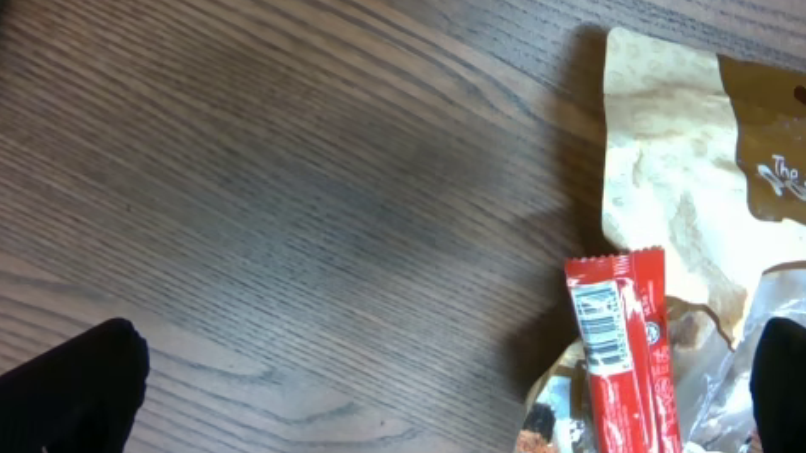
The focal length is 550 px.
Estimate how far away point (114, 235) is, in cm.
22.5
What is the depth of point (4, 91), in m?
0.21
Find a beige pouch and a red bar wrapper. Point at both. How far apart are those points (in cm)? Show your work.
Beige pouch: at (772, 166), depth ≈ 18.7 cm
Red bar wrapper: at (618, 281), depth ≈ 18.8 cm
Difference in the image plane ≈ 6.6 cm
Depth difference = 18.8 - 18.7 = 0.1 cm
Distance = √(difference in the image plane² + depth difference²) = √(6.6² + 0.1²) = 6.6 cm
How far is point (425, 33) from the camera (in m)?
0.21
